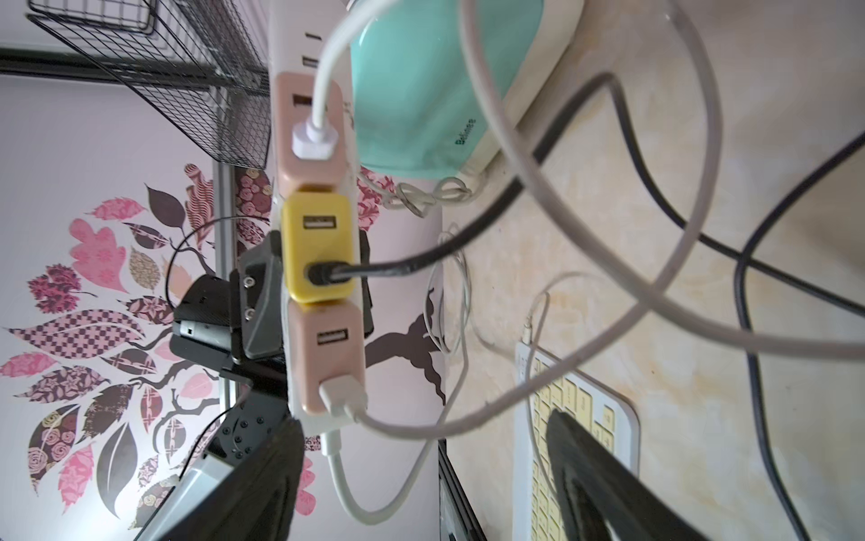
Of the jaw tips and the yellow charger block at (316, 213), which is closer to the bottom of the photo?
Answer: The jaw tips.
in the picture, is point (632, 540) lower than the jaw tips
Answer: Yes.
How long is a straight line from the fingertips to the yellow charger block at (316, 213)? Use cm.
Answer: 8.4 cm.
